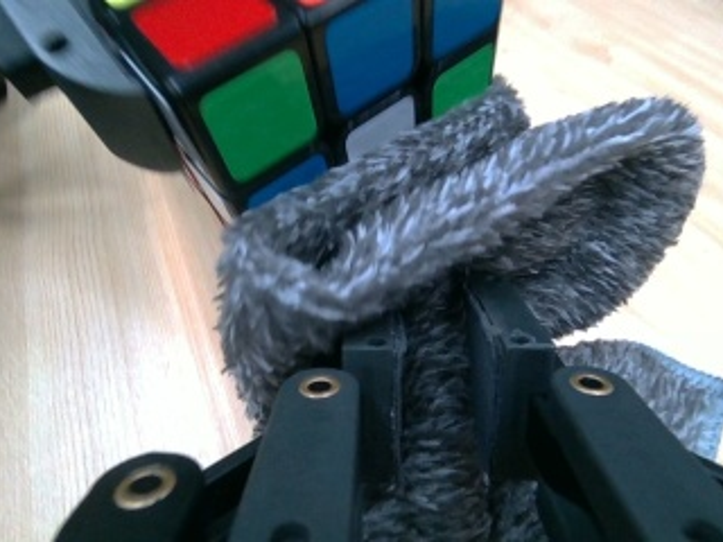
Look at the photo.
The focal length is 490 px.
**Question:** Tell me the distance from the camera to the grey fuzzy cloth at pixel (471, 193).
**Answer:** 8.8 cm

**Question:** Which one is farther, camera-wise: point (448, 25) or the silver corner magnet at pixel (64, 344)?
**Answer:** can't see any silver corner magnet

